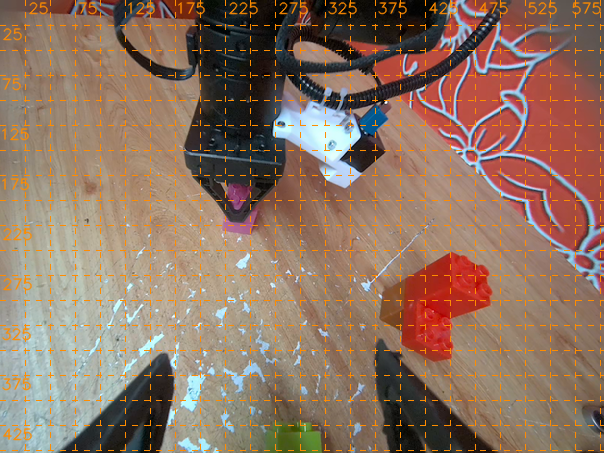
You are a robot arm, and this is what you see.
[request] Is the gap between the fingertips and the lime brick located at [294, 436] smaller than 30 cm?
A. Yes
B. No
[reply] A
